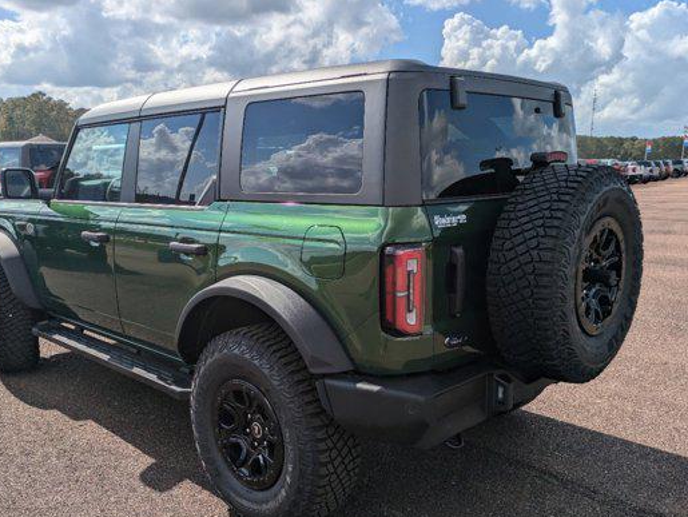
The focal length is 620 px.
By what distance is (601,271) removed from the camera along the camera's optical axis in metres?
2.75

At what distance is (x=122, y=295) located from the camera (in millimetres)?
3534

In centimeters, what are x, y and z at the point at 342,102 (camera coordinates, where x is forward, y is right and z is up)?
(262, -1, 65)

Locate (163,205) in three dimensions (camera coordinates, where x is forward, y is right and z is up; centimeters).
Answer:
(332, -97, 29)

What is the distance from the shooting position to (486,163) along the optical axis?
2.81 metres

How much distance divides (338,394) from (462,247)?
767mm

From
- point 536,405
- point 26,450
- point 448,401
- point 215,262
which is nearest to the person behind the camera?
point 448,401

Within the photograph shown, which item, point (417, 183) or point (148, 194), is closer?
point (417, 183)

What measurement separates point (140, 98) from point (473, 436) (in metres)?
2.84

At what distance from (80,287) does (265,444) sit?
187cm

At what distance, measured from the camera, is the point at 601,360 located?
273 centimetres

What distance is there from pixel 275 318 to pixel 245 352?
24 centimetres

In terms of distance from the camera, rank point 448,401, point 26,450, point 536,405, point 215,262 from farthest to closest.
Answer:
point 536,405, point 26,450, point 215,262, point 448,401

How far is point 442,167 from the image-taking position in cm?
256

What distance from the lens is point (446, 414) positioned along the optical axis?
244 cm

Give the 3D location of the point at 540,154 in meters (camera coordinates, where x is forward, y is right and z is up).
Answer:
(3.07, 0.95, 0.50)

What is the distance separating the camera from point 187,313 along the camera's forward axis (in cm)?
295

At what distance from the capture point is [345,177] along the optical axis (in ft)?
8.40

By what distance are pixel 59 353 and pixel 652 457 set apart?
178 inches

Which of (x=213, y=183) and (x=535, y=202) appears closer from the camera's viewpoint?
(x=535, y=202)

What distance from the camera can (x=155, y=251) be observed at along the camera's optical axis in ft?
10.6

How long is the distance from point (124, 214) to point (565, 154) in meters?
2.43
